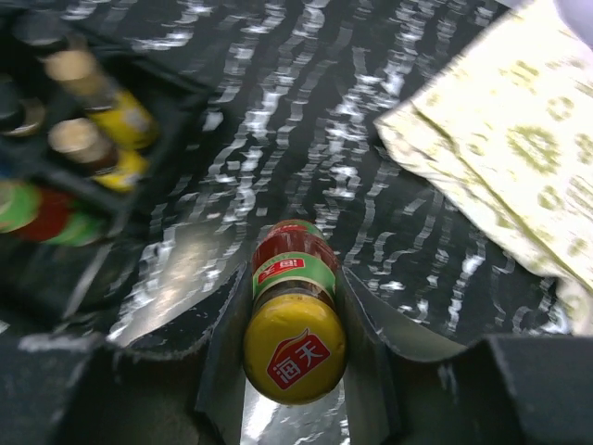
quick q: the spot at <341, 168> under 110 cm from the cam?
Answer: Yes
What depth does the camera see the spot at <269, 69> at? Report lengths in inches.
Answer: 18.6 in
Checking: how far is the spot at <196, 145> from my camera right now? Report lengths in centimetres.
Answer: 45.6 cm
